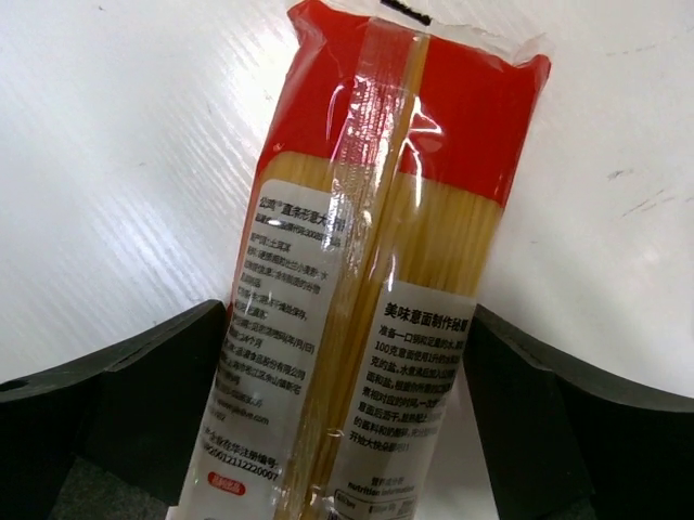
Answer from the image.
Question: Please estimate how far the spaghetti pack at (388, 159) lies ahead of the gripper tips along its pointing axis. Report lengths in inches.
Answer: 0.5

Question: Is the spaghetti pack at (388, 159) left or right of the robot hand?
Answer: right

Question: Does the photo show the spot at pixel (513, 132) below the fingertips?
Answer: no

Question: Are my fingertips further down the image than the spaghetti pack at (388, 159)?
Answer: yes

